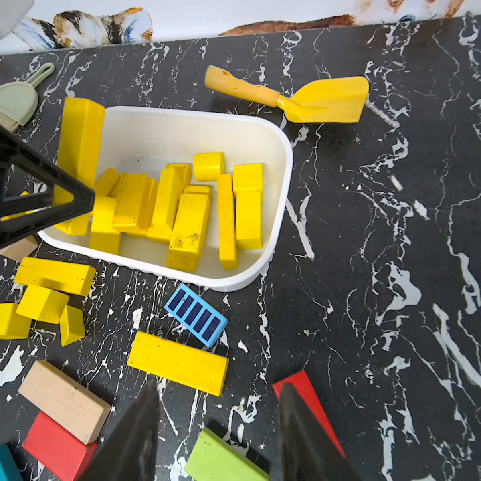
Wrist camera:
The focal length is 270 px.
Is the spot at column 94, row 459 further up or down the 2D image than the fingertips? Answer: Down.
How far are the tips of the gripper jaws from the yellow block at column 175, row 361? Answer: 6.3in.
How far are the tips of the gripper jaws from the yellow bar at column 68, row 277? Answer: 10.2in.
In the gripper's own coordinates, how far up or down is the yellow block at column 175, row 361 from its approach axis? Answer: Down: 4.3in.
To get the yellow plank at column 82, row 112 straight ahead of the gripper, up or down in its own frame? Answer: Up.
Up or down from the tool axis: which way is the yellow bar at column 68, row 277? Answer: Down.
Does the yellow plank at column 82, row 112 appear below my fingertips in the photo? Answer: No.
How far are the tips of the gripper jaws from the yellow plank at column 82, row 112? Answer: 7.7in.
